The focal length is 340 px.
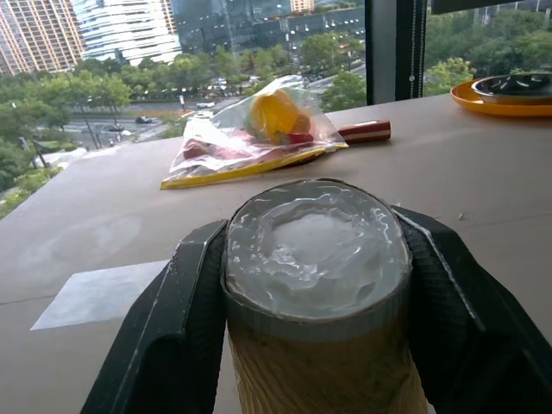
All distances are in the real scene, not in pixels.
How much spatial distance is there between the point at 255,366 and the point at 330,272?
0.03 meters

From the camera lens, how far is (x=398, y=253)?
0.245ft

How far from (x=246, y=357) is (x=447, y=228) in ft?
0.18

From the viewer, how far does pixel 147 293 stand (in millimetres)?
67

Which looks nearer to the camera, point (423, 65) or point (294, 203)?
point (294, 203)

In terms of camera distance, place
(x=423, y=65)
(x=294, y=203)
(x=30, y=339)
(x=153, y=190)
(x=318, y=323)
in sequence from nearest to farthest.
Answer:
(x=318, y=323) → (x=294, y=203) → (x=30, y=339) → (x=153, y=190) → (x=423, y=65)

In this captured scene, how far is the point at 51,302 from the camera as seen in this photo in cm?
25.4

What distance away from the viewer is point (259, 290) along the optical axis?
0.07 m

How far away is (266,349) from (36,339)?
0.22 meters

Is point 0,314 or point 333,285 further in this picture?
point 0,314

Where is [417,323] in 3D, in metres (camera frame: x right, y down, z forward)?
(0.030, 0.025, 0.073)

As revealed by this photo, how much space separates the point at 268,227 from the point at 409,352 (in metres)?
0.04

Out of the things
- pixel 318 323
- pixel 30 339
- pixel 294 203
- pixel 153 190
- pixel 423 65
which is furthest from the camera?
pixel 423 65

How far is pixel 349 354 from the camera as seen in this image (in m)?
0.07

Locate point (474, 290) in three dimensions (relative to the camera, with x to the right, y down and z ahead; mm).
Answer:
(36, 15, 61)

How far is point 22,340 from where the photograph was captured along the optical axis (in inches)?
8.74

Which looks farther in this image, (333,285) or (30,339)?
(30,339)

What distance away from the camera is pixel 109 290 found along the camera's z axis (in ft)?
0.85

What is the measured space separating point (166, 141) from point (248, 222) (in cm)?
58.7

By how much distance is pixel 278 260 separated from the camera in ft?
0.26

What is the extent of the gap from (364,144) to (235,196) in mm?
204

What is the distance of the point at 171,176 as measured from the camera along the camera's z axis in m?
0.44

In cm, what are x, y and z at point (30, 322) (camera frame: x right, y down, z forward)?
(-17.4, 8.1, 23.8)
